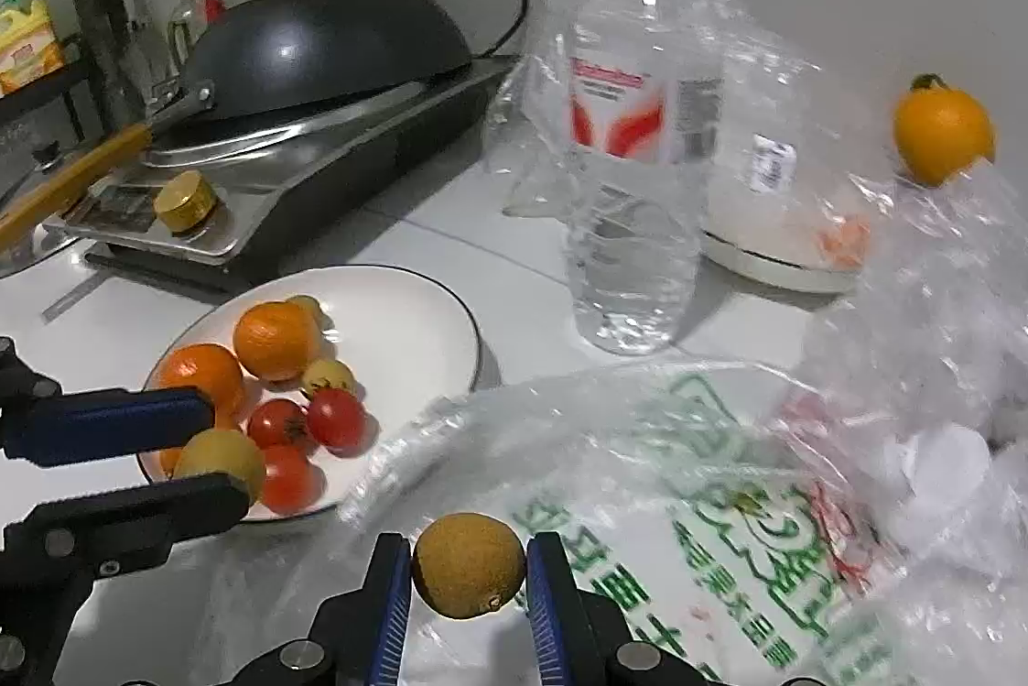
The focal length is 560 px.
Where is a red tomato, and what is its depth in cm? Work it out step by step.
Position in the image: (334, 415)
Edge pixels: (306, 413), (365, 428)
Apparent size = √((365 - 306)² + (428 - 413)²) = 61 px
Real size ≈ 2.7 cm
Depth = focal length × real size / apparent size = 560 × 2.7 / 61 = 24.8 cm
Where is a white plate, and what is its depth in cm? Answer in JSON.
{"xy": [405, 336], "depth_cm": 29.7}
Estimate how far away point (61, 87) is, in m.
0.72
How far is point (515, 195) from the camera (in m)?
0.41
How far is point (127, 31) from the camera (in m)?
0.74
